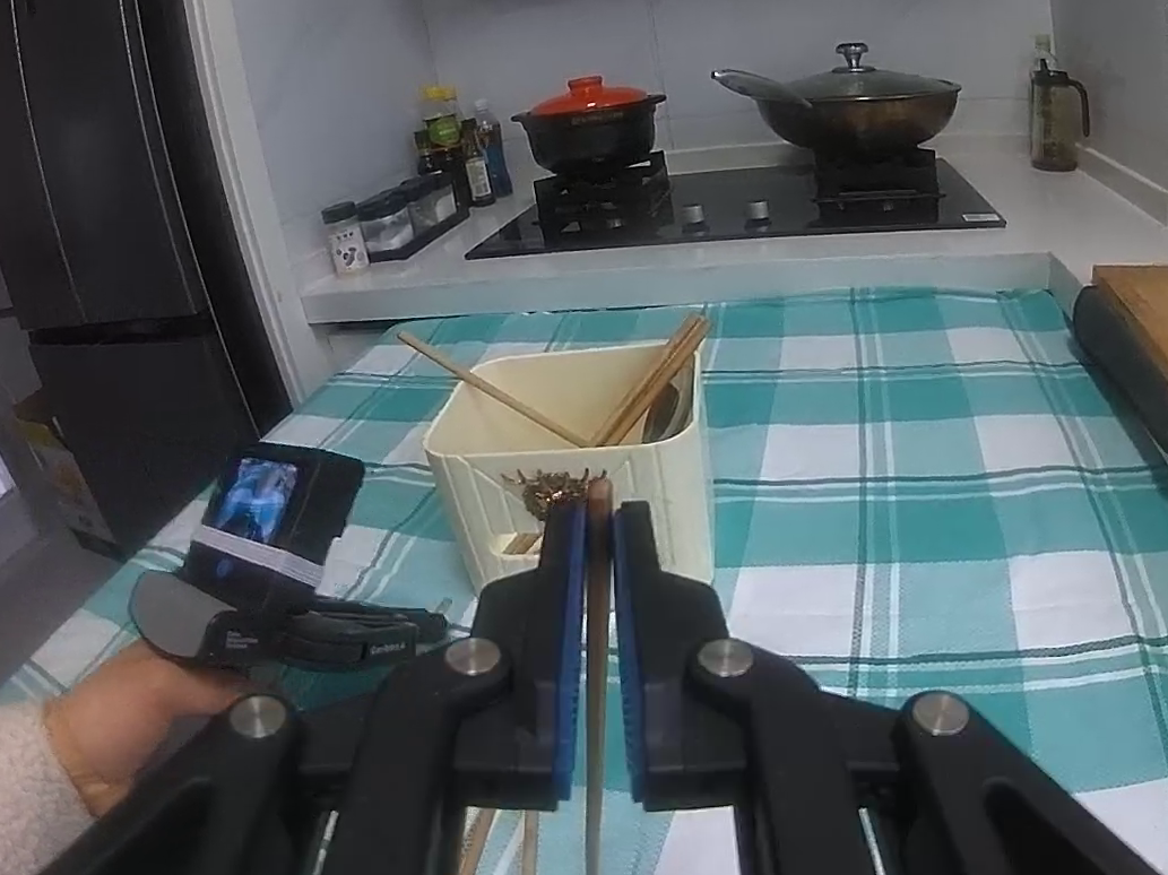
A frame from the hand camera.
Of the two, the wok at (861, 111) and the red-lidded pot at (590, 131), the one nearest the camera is the wok.
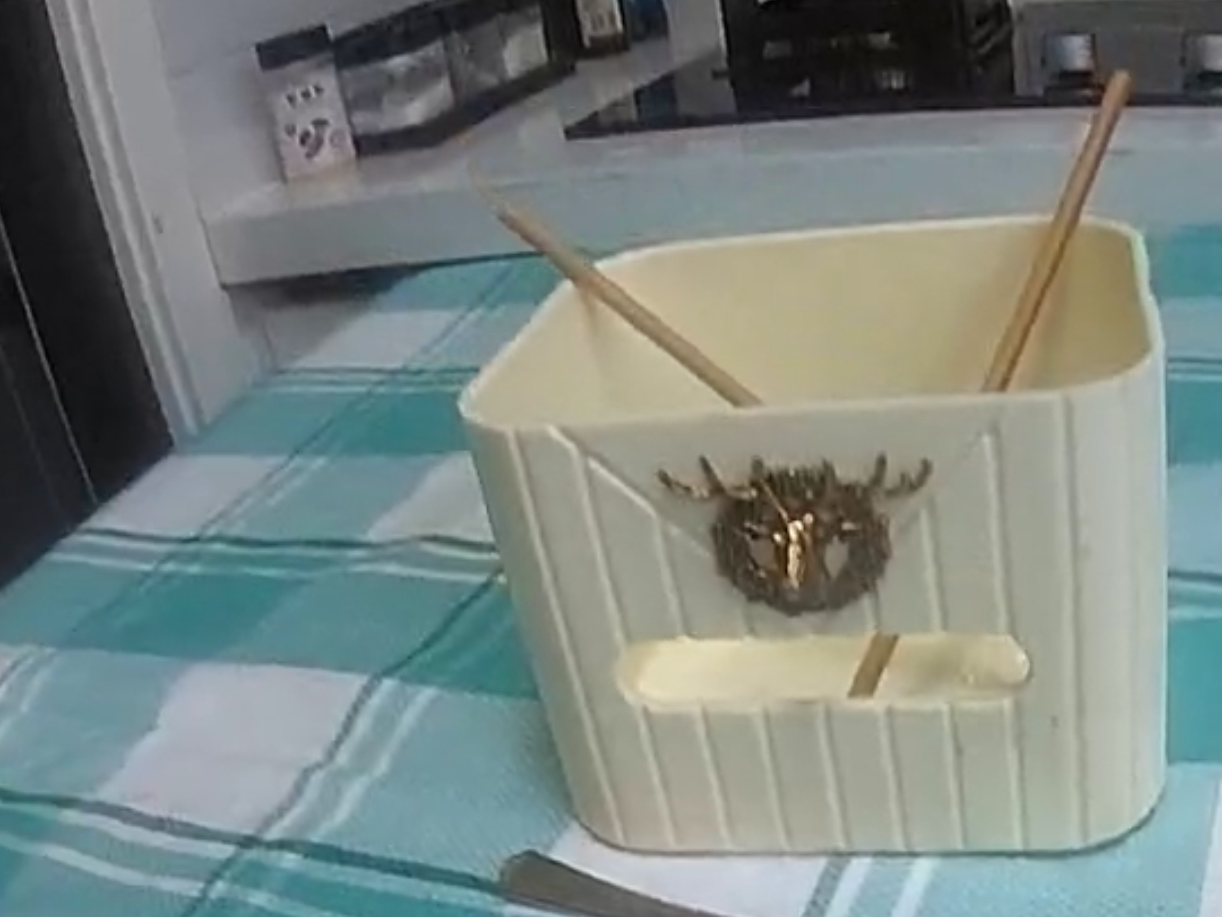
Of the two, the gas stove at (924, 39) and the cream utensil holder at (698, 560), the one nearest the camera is the cream utensil holder.
